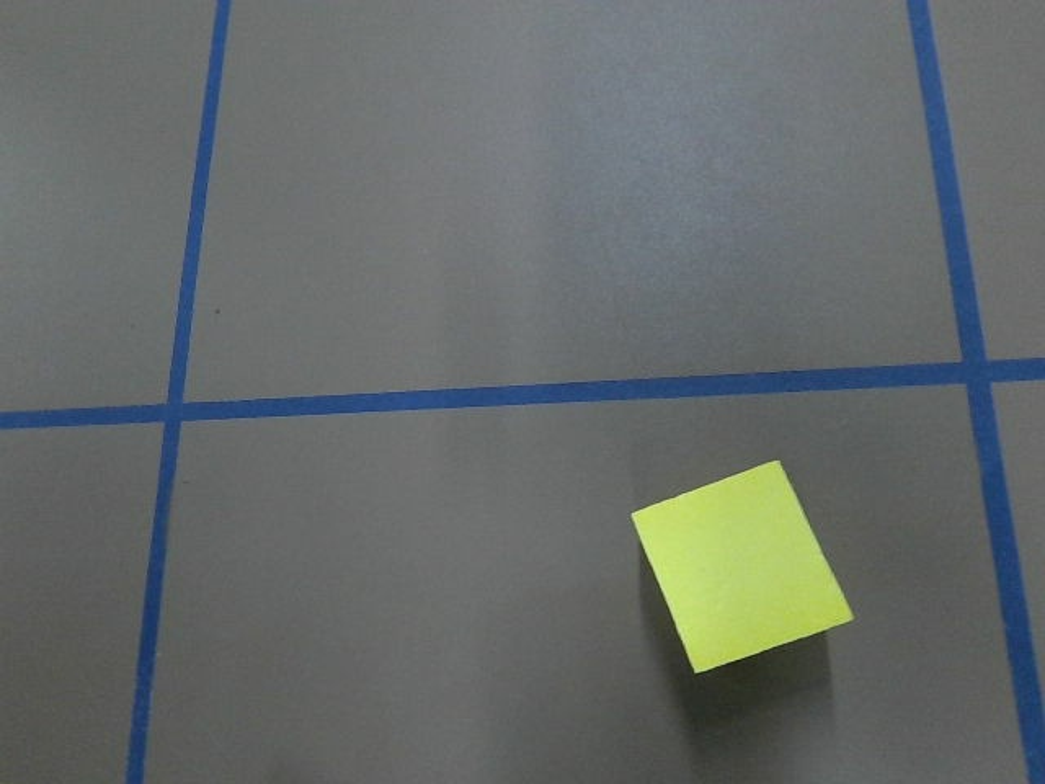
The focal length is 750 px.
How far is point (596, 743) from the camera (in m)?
0.329
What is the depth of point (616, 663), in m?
0.336
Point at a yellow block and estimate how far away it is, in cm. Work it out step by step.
Location: (748, 587)
Edges: (709, 485), (774, 646)
Apparent span = sqrt((774 - 709)**2 + (646 - 485)**2) = 174 px
Physical span ~ 6.1 cm
Depth = focal length * physical span / apparent span = 750 * 6.1 / 174 = 26.3 cm
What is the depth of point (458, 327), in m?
0.389
